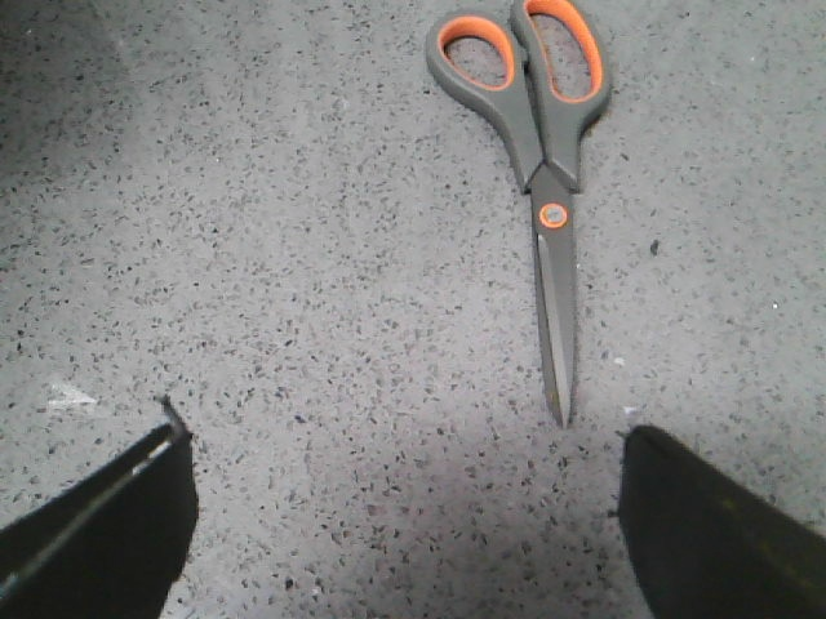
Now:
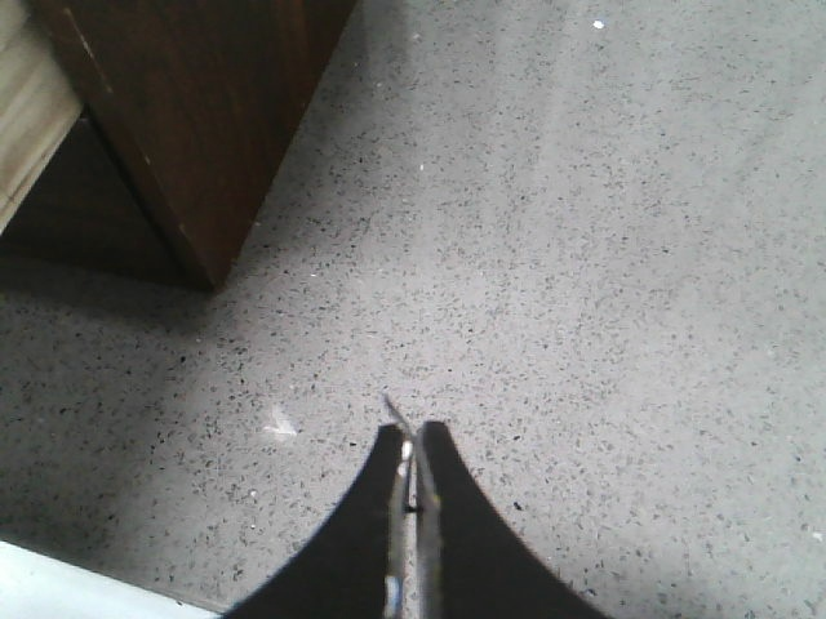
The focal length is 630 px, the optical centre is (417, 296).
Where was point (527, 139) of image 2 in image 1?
out of view
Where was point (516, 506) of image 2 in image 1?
[299, 418]
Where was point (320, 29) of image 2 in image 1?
out of view
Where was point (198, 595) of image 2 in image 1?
out of view
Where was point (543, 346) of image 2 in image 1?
[305, 230]
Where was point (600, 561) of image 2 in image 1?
[400, 451]
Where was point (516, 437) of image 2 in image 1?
[288, 342]
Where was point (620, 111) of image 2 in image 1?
out of view
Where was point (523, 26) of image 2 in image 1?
out of view
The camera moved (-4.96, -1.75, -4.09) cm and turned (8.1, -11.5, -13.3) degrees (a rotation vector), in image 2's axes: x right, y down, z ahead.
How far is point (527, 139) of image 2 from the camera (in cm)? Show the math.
In image 1: out of view, so can't triangulate
Estimated depth ≈ 36.4 cm
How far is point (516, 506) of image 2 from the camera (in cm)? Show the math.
In image 1: (299, 418)
Lens distortion: small
With the camera's turn undone = (299, 418) rotated by (-8.1, 11.5, 13.3) degrees = (388, 493)
Parallax in x = 388 - 516 = -128 px
Pixels from centre = 388 - 417 = -29 px
Depth = (focal length × move right - pixels from centre × move ahead) / parallax = (630 × (-4.96) - (-29) × (-4.09)) / (-128) = (-3124.8 - 118.61) / (-128) = -3243.41 / (-128) = 25.3 cm
